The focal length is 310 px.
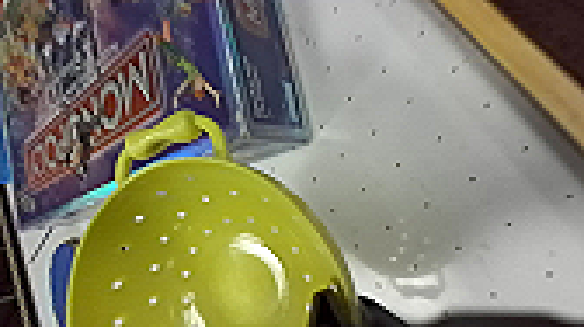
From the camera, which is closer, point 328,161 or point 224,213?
point 224,213

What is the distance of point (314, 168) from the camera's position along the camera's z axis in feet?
0.652

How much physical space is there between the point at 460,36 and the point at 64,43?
29.6cm

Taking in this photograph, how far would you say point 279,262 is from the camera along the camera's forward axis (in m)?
0.164

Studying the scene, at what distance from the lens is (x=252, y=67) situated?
0.564ft

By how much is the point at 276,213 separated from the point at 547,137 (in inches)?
4.67

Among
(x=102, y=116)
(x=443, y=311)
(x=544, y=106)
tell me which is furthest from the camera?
(x=102, y=116)

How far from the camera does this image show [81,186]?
0.252 meters

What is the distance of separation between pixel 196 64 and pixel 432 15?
125mm

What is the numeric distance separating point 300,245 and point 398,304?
0.073m

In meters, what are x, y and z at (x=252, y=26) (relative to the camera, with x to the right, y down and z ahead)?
(-0.023, -0.079, 0.180)

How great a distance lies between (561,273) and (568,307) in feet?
0.047

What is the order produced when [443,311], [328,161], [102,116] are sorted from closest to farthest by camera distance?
[443,311] → [328,161] → [102,116]

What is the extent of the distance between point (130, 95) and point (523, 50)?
0.218m

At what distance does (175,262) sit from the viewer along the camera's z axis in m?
0.170

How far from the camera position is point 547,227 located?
0.132 meters

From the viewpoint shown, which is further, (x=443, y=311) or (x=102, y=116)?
(x=102, y=116)

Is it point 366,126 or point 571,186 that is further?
point 366,126

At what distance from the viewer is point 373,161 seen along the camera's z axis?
0.176 m

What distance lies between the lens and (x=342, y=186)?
0.617ft

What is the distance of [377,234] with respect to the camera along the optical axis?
0.176 meters

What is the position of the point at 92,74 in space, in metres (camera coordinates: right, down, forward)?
(-0.150, -0.067, 0.236)

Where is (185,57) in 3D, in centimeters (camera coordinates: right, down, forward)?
(-5.9, -6.0, 17.7)
